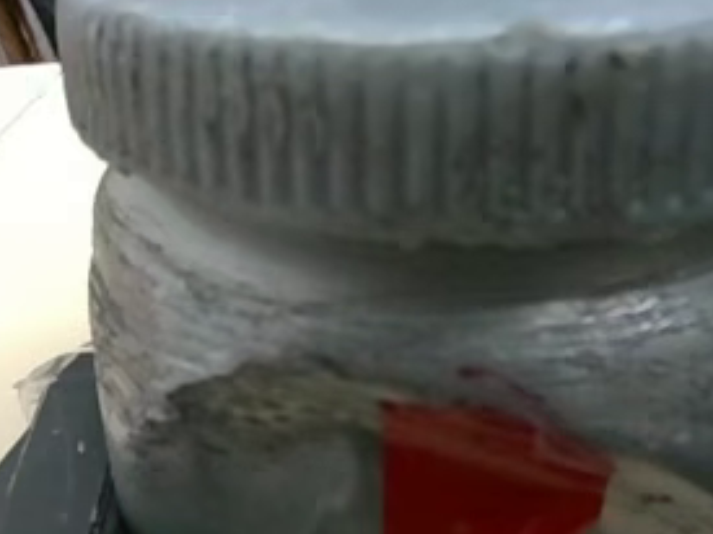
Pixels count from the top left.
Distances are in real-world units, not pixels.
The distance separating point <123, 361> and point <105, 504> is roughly 1 centimetre.
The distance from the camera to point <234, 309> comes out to 6 centimetres.
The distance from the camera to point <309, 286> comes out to 6 centimetres.
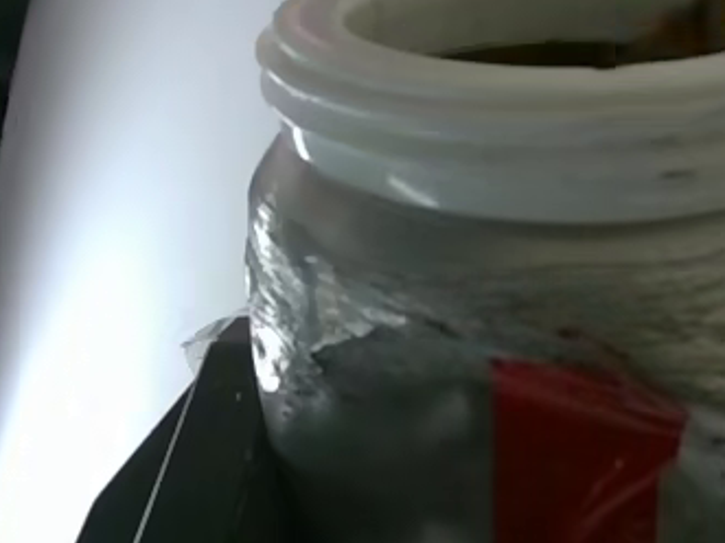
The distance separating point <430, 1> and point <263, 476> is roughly 4 centimetres.
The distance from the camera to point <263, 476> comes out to 7 centimetres.
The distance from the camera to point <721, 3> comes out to 7 centimetres.
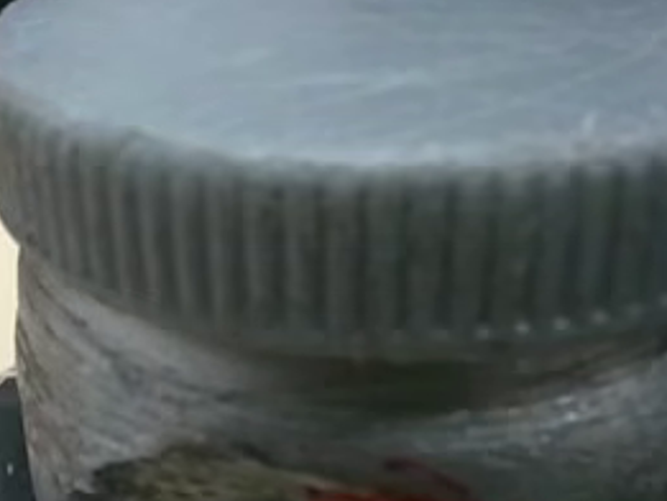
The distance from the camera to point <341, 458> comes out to 5 centimetres.
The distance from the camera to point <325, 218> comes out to 5 centimetres.
